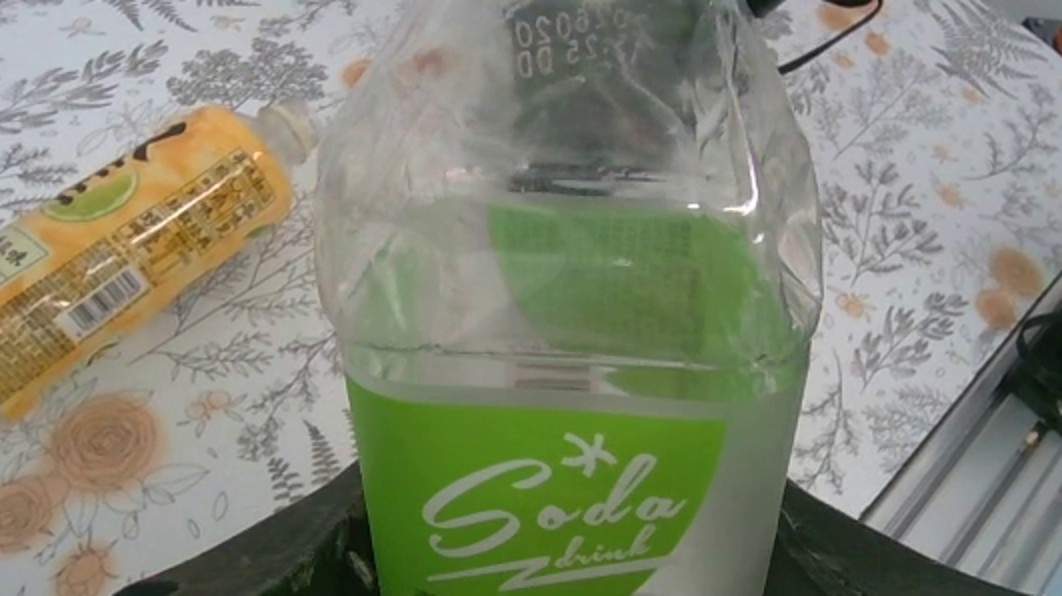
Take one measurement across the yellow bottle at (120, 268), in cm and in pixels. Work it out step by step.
Physical span ≈ 5.9 cm
Endpoints: (63, 193), (154, 312)
Span in the image = √((154 − 63)² + (312 − 193)²) = 150 px
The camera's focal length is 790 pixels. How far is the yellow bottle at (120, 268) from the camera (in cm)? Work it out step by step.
Depth = focal length × physical span ÷ span in the image = 790 × 5.9 ÷ 150 = 31.1 cm
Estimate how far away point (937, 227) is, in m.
0.518
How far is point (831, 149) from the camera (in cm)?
53.0
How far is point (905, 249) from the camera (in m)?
0.500
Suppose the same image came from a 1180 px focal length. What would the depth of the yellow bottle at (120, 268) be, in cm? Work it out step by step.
Depth = focal length × physical span ÷ span in the image = 1180 × 5.9 ÷ 150 = 46.4 cm
